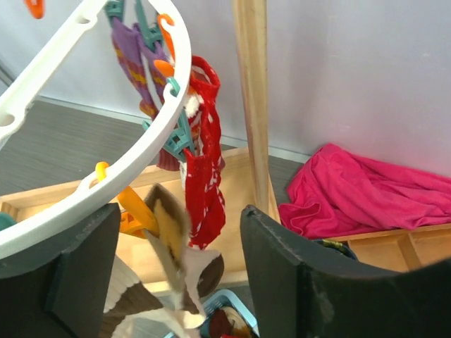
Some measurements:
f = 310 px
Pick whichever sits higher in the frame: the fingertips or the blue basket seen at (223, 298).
the fingertips
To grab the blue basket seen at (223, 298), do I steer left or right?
right
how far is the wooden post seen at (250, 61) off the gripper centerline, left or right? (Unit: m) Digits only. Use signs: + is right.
0.051
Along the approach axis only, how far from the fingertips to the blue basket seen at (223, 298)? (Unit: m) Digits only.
0.061
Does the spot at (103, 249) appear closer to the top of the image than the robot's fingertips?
no
